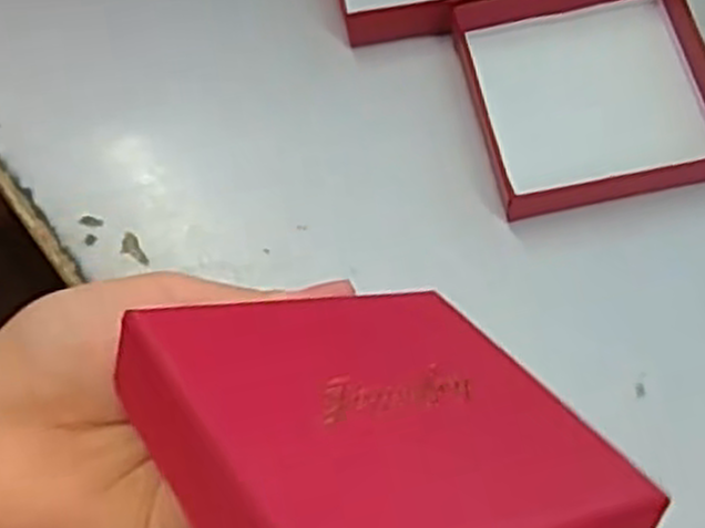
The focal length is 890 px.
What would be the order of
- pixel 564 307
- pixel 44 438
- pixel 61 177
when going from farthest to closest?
pixel 61 177 > pixel 564 307 > pixel 44 438

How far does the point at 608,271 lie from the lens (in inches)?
13.03

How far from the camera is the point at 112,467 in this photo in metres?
0.208

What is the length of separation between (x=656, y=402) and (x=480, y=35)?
167mm

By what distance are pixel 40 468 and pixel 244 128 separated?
0.208 metres

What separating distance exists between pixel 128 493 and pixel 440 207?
188mm

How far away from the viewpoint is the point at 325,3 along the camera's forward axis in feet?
1.296

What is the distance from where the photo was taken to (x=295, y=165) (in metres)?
0.376

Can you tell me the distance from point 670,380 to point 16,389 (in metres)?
0.219

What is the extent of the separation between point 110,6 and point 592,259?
24.2 cm

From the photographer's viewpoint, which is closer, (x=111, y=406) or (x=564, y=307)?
(x=111, y=406)

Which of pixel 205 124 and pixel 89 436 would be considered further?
pixel 205 124

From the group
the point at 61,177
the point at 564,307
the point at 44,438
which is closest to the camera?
the point at 44,438

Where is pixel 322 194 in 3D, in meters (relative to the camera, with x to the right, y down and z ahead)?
(-0.012, -0.028, 0.368)

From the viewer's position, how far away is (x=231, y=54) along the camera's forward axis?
39.3cm

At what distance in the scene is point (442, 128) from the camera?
366 mm

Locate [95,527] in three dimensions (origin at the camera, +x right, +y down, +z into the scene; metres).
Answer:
(-0.058, 0.060, 0.201)

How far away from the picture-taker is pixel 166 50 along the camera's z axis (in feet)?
1.304

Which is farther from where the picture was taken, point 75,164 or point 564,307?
point 75,164

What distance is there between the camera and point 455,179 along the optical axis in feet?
1.173

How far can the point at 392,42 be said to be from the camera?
38.3cm

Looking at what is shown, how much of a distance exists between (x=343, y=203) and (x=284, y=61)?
72 mm

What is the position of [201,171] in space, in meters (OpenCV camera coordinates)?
(-0.063, -0.039, 0.379)
